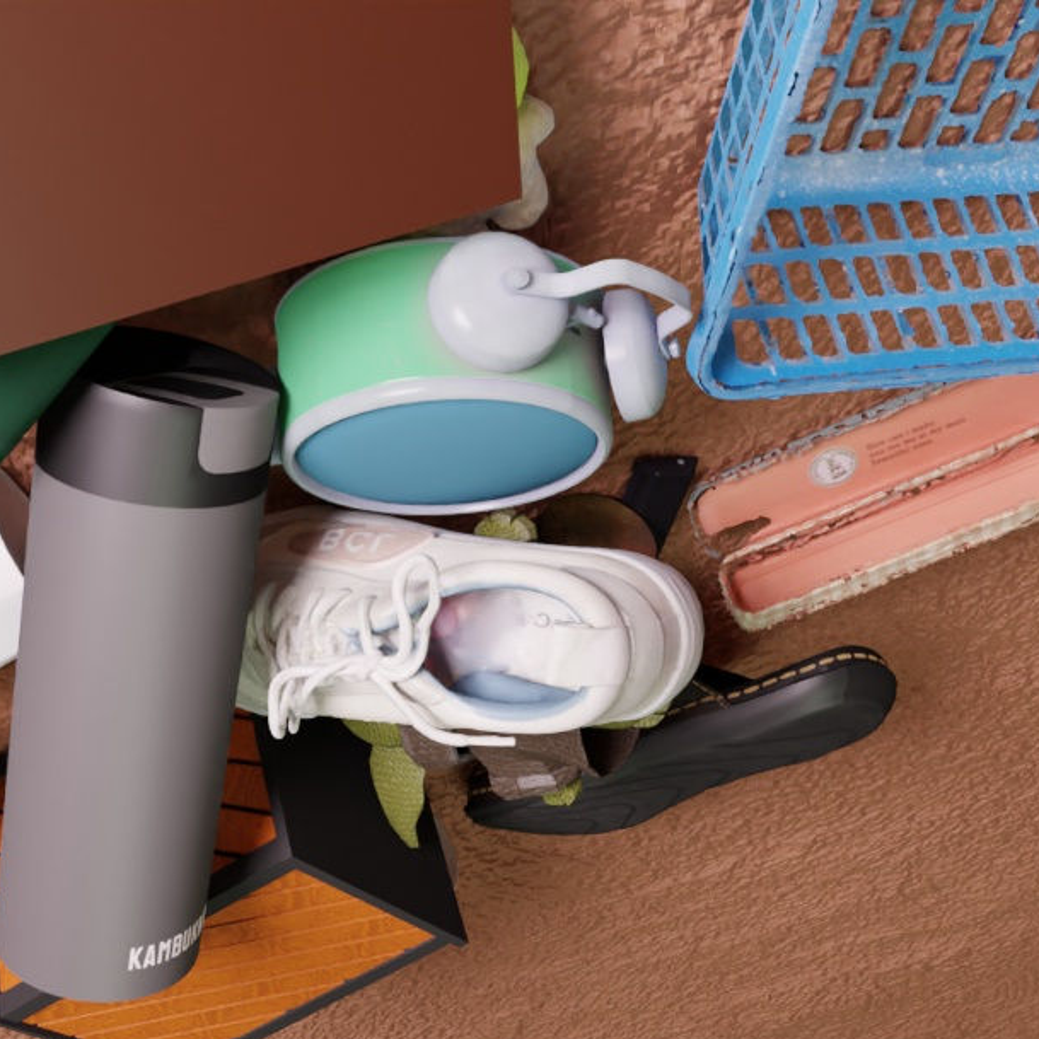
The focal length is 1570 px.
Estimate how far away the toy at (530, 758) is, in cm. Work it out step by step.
Opposite edges: (565, 495), (565, 805)
Real size parallel to the image plane ~ 13.4 cm
Size in pixels = 805 - 495 = 310 px
Distance = focal length * real size / size in pixels = 1570 * 13.4 / 310 = 67.9 cm
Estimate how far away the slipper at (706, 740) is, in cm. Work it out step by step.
Opposite edges: (472, 822), (889, 666)
Real size parallel to the image plane ~ 23.4 cm
Size in pixels = sqrt((889 - 472)**2 + (822 - 666)**2) = 445 px
Distance = focal length * real size / size in pixels = 1570 * 23.4 / 445 = 82.6 cm
